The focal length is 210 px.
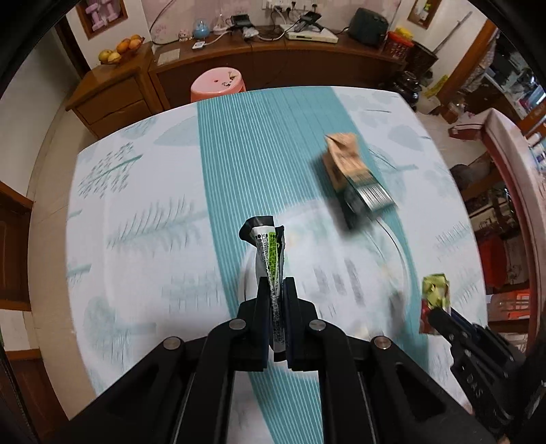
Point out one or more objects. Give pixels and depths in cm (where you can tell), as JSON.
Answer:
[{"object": "teal striped band", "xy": [266, 143]}, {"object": "wooden sideboard", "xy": [273, 51], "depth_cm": 83.7}, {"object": "pink stool", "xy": [218, 85], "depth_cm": 76.4}]

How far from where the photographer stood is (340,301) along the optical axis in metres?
0.20

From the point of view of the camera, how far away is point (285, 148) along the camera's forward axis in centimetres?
24.2

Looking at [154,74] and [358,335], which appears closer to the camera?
[358,335]

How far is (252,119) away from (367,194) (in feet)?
0.59

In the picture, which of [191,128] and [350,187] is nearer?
[350,187]

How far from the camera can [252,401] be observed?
163 millimetres

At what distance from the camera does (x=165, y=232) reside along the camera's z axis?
205 millimetres

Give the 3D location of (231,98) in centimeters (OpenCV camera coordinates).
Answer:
(-6.0, -19.5, 26.3)

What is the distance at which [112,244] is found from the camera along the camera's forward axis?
0.20m

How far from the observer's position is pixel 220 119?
0.25m

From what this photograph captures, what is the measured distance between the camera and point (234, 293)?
0.636 feet

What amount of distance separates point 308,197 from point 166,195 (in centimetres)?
16.0

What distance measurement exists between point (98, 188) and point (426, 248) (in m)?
0.45

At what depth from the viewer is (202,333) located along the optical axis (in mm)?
180

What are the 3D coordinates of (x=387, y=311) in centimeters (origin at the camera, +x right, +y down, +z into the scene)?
(12.9, 8.9, 19.8)

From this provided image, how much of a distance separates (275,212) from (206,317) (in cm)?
12.8

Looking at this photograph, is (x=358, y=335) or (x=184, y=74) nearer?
(x=358, y=335)
